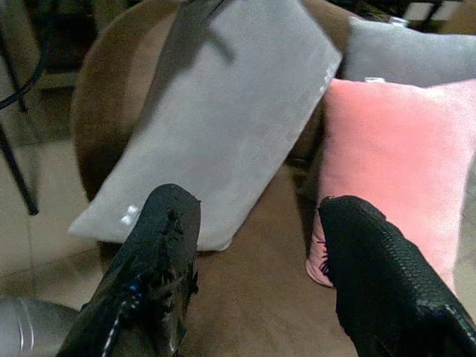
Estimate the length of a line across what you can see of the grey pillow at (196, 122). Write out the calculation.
True span ≈ 23.6 cm
Edge pixels: (147, 98), (280, 164)
Span in the image = √((280 - 147)² + (164 - 98)²) = 148 px
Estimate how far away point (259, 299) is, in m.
0.52
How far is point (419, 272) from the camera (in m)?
0.06
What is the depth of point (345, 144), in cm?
53.3
